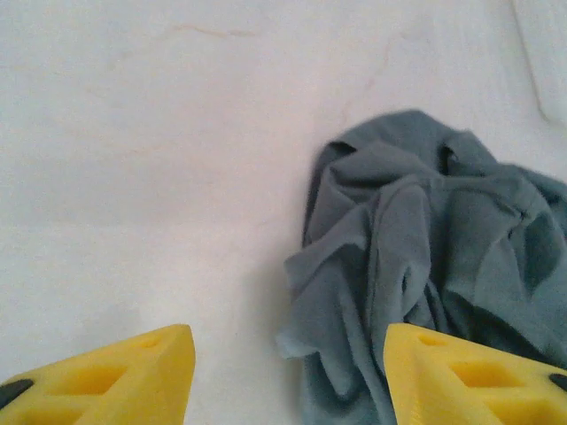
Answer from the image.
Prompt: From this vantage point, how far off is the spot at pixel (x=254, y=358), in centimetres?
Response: 21.8 centimetres

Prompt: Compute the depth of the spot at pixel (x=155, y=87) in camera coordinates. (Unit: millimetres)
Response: 244 millimetres

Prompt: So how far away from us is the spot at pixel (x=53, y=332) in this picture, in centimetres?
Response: 17.9 centimetres

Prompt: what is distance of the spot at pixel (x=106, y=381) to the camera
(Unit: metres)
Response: 0.073 metres

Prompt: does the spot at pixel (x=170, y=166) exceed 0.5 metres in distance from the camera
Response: no

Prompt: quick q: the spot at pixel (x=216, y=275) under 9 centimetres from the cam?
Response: no

